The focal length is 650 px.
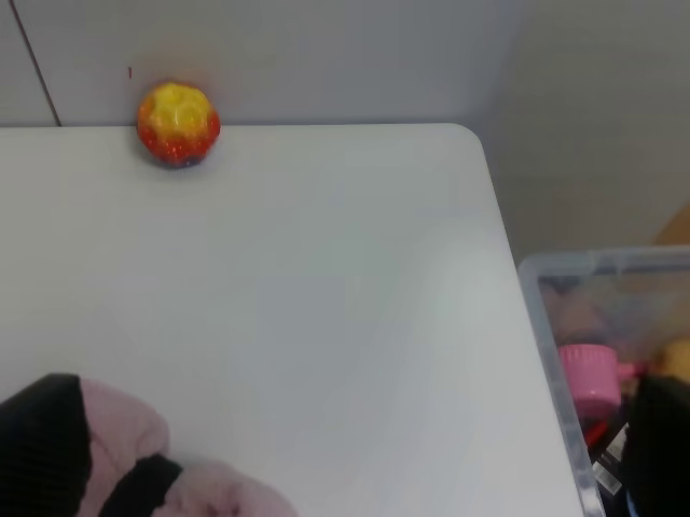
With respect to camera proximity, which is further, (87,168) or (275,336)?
(87,168)

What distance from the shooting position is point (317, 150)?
0.587 meters

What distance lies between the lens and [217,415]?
446 millimetres

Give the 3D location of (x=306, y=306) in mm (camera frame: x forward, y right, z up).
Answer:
(497, -27, -34)

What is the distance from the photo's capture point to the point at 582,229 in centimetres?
78.9

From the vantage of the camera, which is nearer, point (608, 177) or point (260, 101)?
point (260, 101)

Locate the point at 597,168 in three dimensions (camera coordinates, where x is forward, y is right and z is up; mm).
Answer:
(695, 271, 100)

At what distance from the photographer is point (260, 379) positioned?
0.462 metres

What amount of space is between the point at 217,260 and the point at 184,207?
0.062 metres

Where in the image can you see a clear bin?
(611, 340)

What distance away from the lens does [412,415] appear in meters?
0.453

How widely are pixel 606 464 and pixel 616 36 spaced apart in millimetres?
482

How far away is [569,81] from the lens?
58.9 cm

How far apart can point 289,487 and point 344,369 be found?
0.090 meters

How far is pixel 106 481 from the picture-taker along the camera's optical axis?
35.7 centimetres

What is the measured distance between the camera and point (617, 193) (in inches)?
28.85

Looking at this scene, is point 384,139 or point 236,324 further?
point 384,139

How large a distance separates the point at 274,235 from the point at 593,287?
306mm
